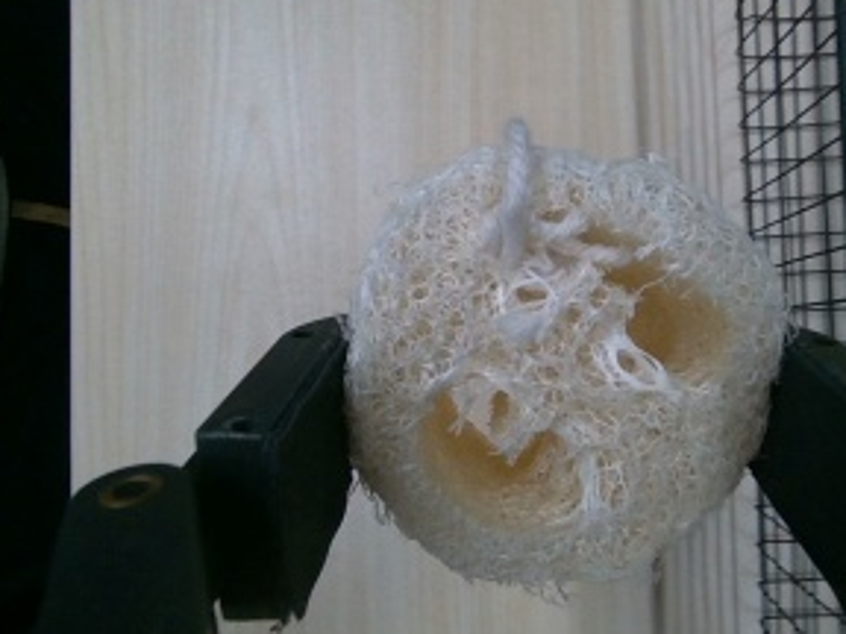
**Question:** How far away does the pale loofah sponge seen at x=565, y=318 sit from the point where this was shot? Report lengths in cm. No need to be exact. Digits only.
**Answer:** 7

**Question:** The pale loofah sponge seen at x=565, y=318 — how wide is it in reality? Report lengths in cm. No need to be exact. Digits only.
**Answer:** 5

